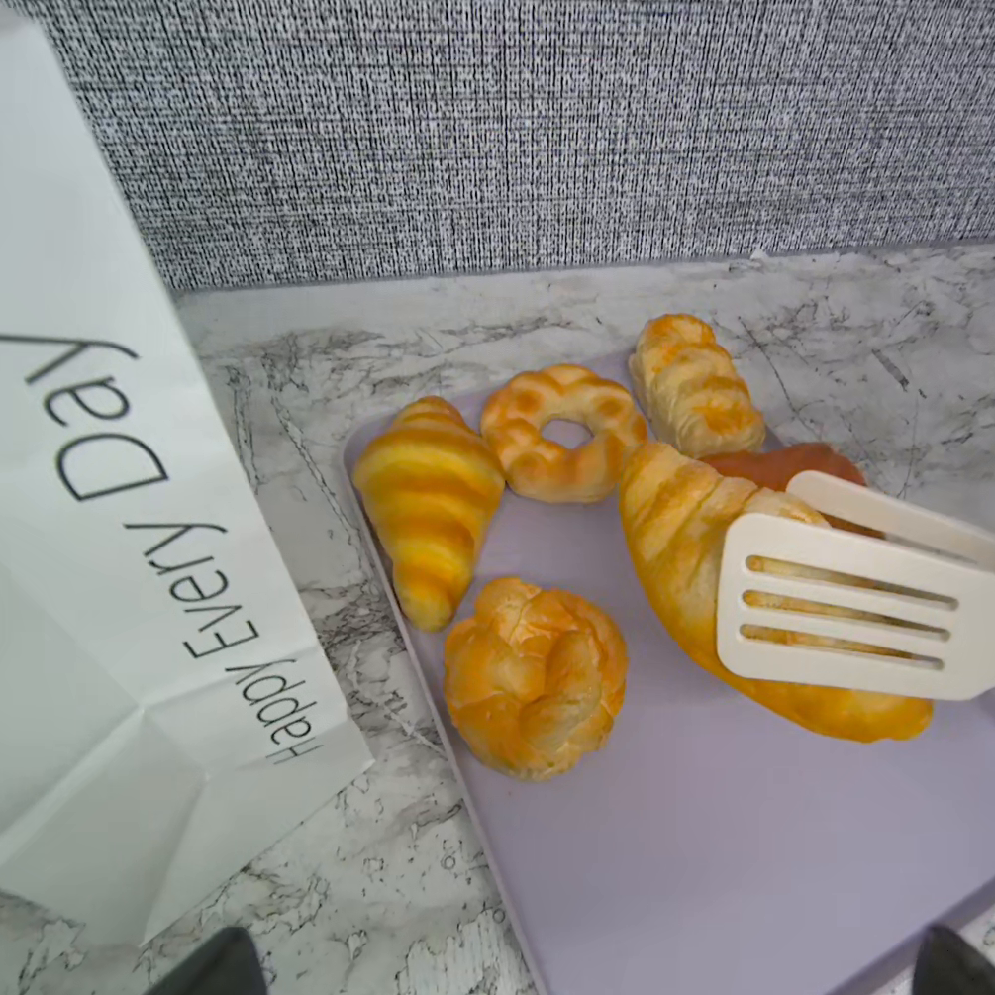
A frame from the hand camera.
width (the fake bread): 3.3 inches
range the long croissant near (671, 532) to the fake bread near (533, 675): 3.6 inches
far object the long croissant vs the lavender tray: The lavender tray
